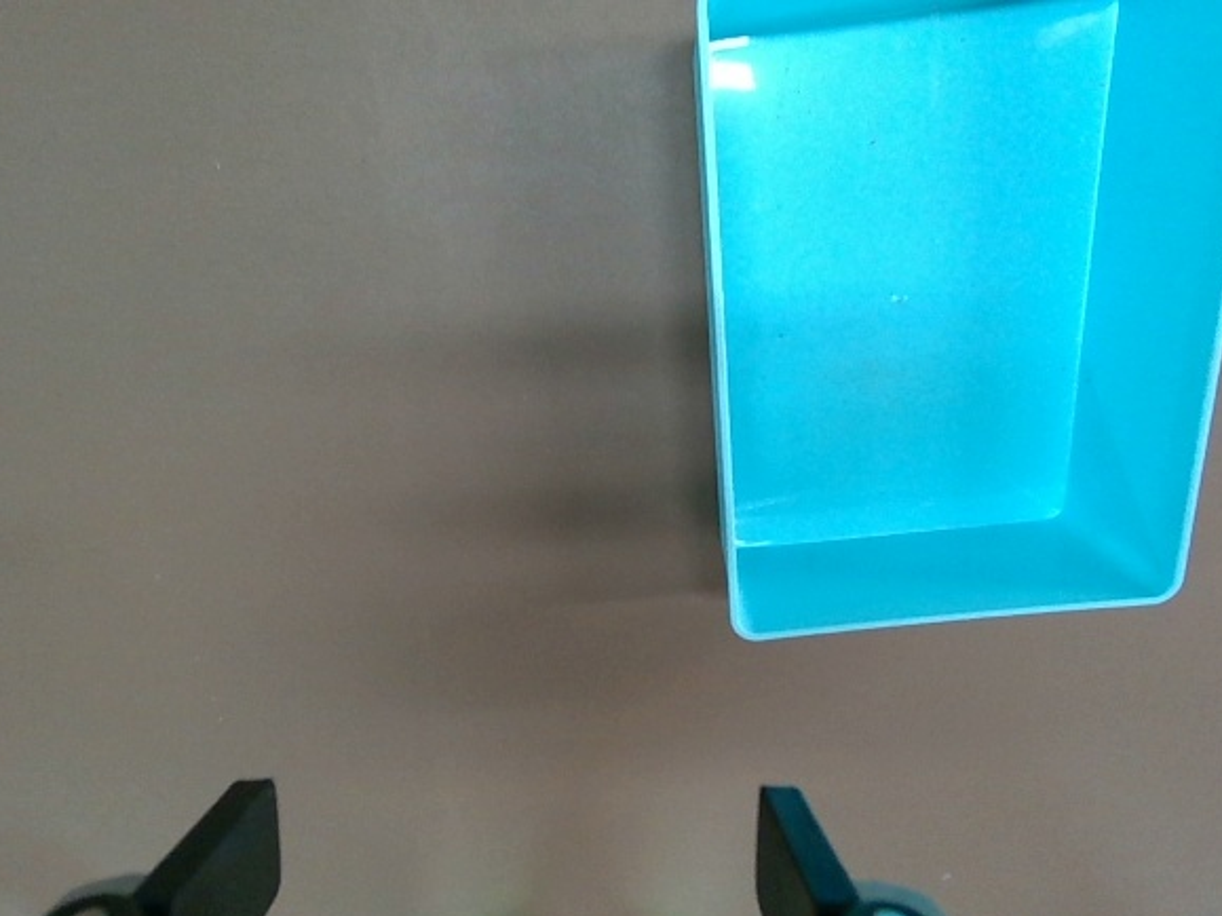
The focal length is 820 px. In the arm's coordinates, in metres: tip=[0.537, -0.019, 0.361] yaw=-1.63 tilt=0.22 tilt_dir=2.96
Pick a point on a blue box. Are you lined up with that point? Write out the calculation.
Blue box: at (1142, 317)
Spot straight below the gripper: (571, 411)
Error right in the picture ≈ 0.311 m
Error up in the picture ≈ 0.062 m
Picture right, in the arm's axes = (cos(yaw), sin(yaw)) = (cos(-1.63), sin(-1.63)) = (-0.059, -0.998)
Picture up, in the arm's axes = (-sin(yaw), cos(yaw)) = (0.998, -0.059)
Move = error right × picture right + error up × picture up = 0.311 × (-0.059, -0.998) + 0.062 × (0.998, -0.059) = (0.044, -0.314) m
Target = tip + move = (0.537, -0.019) + (0.044, -0.314) = (0.581, -0.333) m
Length of the move = √(0.044² + (-0.314)²) = 0.317 m
Lined up (within 0.02 m)? 0.317 ≥ 0.02, so no
